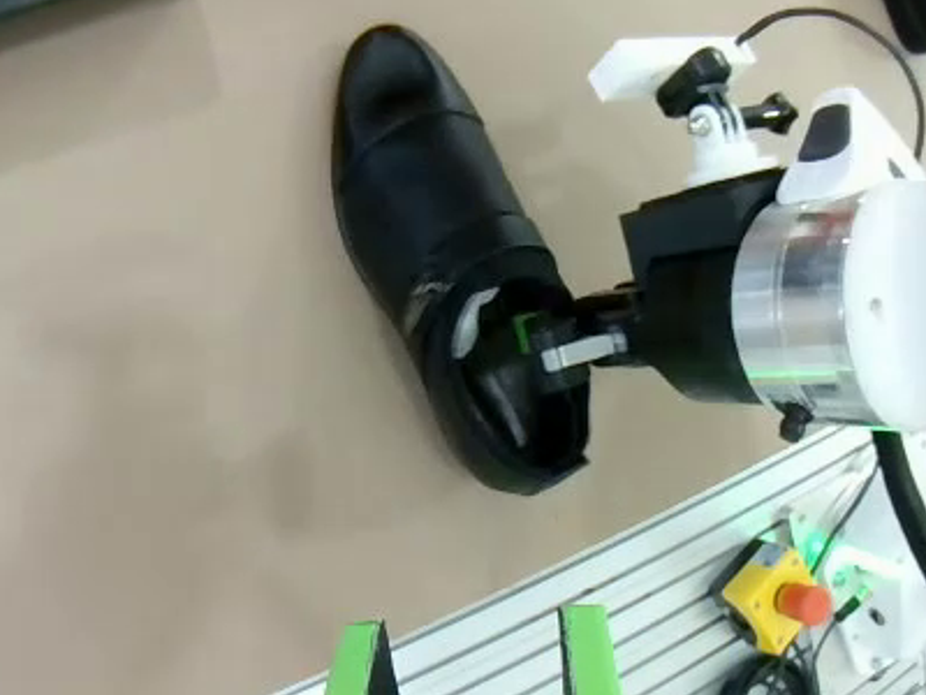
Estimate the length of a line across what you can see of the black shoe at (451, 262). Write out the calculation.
Actual span ≈ 9.3 cm
Endpoints: (379, 301), (528, 222)
Span in the image = √((528 - 379)² + (301 - 222)²) = 169 px
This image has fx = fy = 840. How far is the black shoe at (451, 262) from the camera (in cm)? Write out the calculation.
Distance = focal length × actual span / span in the image = 840 × 9.3 / 169 = 46.2 cm
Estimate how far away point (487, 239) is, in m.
0.42
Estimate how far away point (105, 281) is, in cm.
42.0
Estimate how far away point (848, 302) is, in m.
0.24
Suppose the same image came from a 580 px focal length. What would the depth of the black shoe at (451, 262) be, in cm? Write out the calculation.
Distance = focal length × actual span / span in the image = 580 × 9.3 / 169 = 31.9 cm
